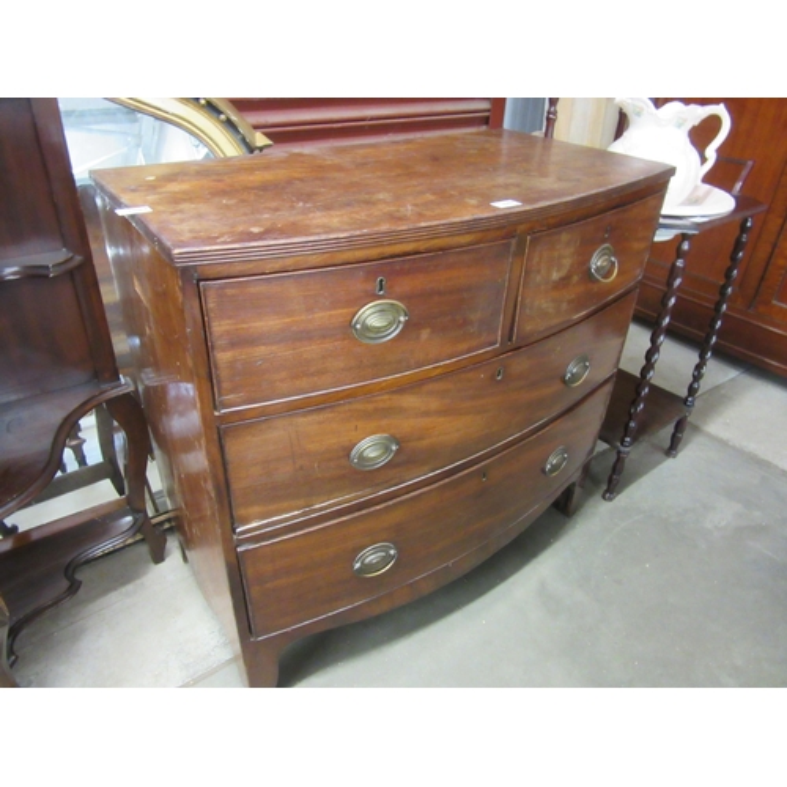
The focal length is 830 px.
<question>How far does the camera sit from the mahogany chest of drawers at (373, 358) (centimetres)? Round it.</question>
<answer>139 centimetres</answer>
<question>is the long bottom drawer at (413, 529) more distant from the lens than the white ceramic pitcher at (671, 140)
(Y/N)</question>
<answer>N</answer>
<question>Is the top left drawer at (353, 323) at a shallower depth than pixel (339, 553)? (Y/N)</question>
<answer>Y</answer>
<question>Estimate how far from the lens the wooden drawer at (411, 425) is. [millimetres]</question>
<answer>1517 millimetres</answer>
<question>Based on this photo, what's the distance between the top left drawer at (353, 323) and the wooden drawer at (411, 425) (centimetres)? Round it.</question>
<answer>27 centimetres</answer>
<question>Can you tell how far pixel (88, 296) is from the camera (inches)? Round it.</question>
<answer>65 inches</answer>
